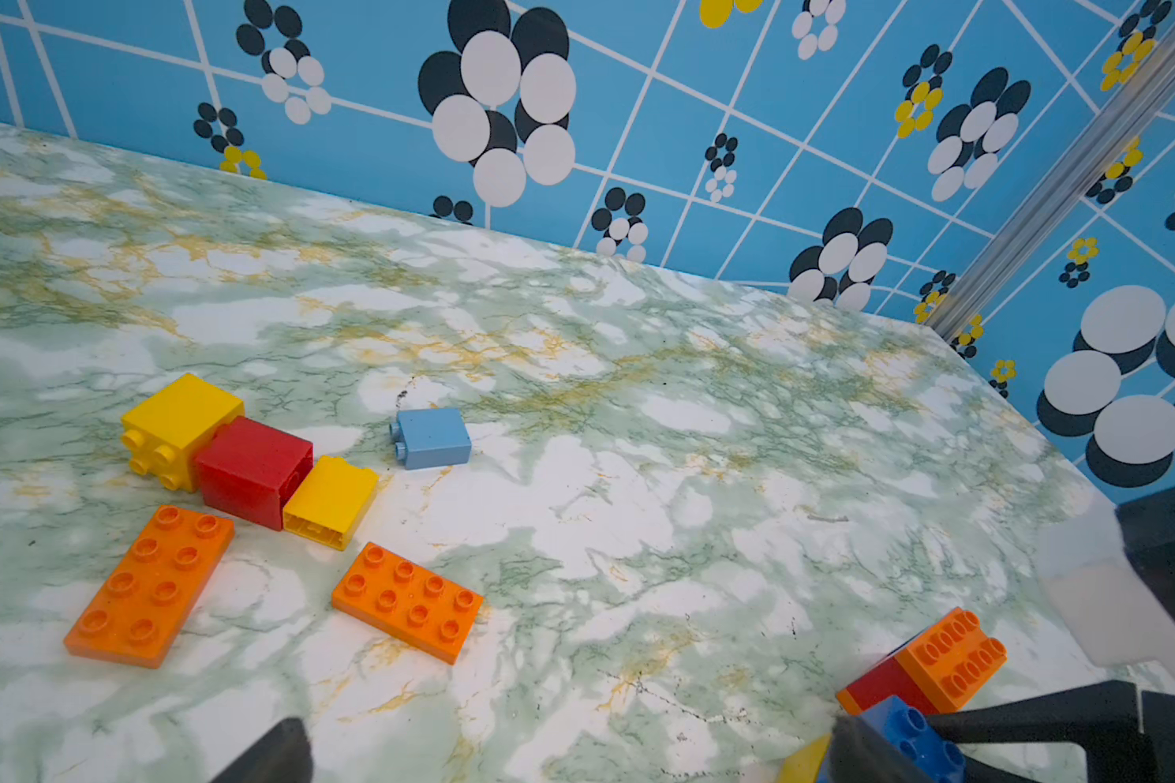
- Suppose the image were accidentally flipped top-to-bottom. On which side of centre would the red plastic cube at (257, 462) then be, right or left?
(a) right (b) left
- b
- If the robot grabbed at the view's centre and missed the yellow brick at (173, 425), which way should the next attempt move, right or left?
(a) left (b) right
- a
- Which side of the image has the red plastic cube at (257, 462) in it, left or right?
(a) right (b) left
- b
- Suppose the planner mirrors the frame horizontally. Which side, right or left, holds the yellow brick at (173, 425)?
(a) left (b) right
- b
